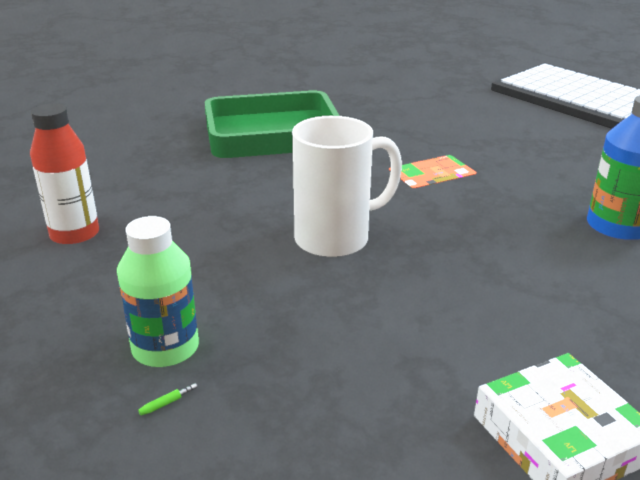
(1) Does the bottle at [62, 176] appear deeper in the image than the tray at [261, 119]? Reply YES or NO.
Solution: NO.
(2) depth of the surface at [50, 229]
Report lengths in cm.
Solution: 66.7
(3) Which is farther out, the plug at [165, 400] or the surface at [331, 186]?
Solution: surface at [331, 186]
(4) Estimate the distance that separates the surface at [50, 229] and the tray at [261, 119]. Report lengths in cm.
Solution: 34.8
